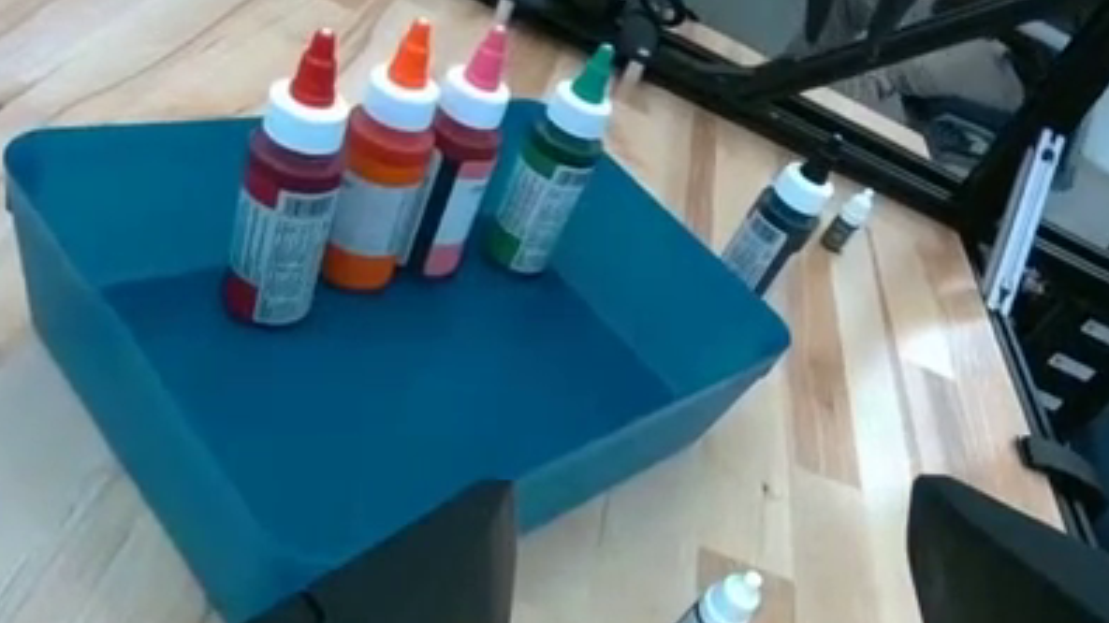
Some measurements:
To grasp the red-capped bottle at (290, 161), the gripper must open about 1.3 in.
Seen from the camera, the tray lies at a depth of 13.3 in.
